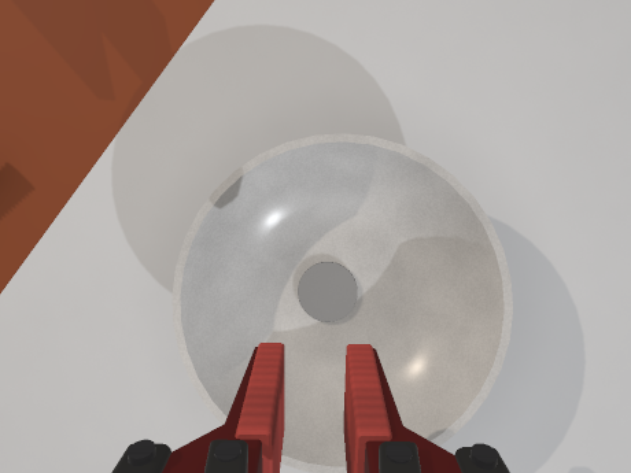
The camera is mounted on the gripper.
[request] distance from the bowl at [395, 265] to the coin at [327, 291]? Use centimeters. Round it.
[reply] 3 centimetres
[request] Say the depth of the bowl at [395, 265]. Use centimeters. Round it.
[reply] 18 centimetres
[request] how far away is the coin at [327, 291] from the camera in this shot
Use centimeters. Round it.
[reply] 18 centimetres
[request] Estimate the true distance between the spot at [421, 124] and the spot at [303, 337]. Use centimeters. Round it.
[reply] 10 centimetres
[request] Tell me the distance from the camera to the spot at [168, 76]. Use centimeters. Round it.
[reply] 19 centimetres
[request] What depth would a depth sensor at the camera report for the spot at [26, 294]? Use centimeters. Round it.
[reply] 20 centimetres
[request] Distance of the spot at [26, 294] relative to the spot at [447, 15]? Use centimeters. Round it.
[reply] 22 centimetres
